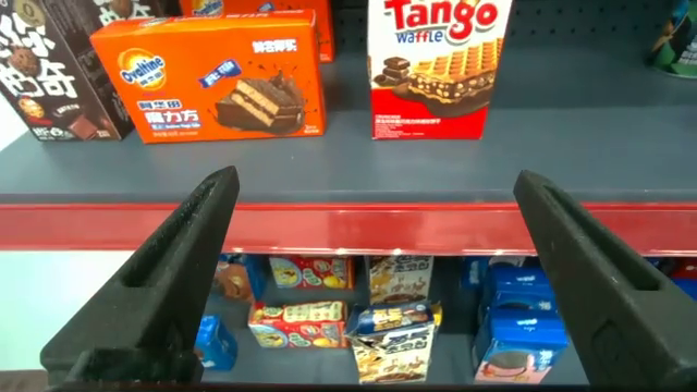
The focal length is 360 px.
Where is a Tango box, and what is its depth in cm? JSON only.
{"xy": [430, 65], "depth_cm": 27.3}
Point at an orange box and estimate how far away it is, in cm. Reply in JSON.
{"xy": [212, 76], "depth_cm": 29.5}
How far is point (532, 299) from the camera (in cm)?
50.9
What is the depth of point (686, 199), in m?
0.25
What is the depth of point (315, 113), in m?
0.31
